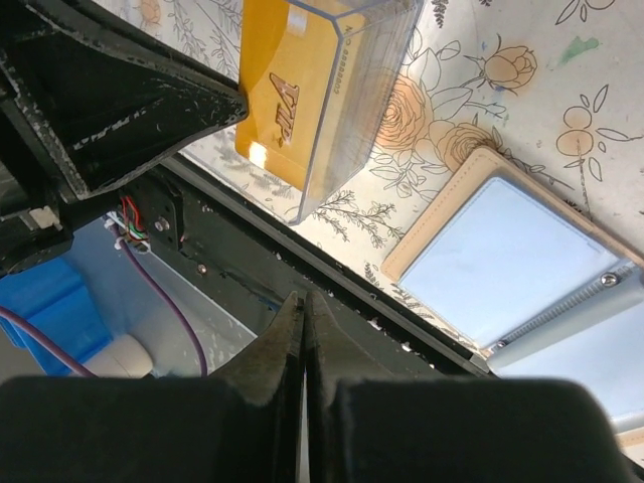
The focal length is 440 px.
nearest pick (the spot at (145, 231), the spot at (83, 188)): the spot at (83, 188)
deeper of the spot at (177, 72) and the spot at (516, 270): the spot at (516, 270)
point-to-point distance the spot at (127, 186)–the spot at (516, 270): 34.1 cm
